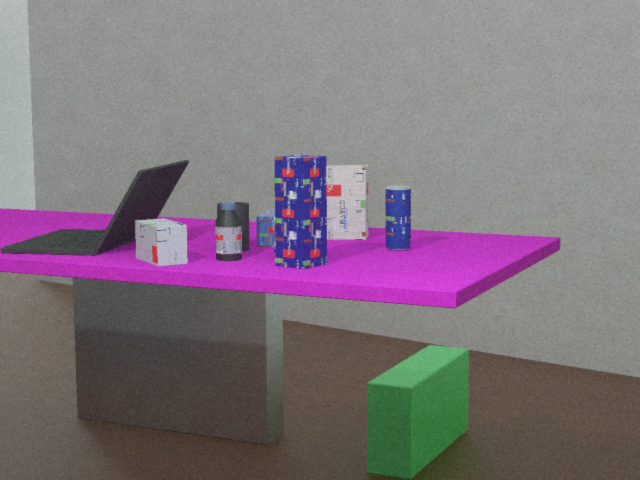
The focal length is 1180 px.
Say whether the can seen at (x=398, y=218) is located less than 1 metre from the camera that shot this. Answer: No.
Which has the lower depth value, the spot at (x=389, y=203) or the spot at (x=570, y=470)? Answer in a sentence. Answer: Out of the spot at (x=389, y=203) and the spot at (x=570, y=470), closest to the camera is the spot at (x=389, y=203).
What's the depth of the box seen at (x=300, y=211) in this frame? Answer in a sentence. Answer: The distance from the camera to the box seen at (x=300, y=211) is 2.23 metres.
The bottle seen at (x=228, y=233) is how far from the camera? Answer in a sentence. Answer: The estimated depth of the bottle seen at (x=228, y=233) from the camera is 2.34 metres.
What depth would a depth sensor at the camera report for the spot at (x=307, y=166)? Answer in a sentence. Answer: The camera sees the spot at (x=307, y=166) at a depth of 2.22 metres.
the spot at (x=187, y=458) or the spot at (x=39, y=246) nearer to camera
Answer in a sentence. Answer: For the spot at (x=187, y=458) versus the spot at (x=39, y=246), closer to the camera is the spot at (x=39, y=246).
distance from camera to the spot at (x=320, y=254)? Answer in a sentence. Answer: The distance between the lens and the spot at (x=320, y=254) is 2.28 metres.
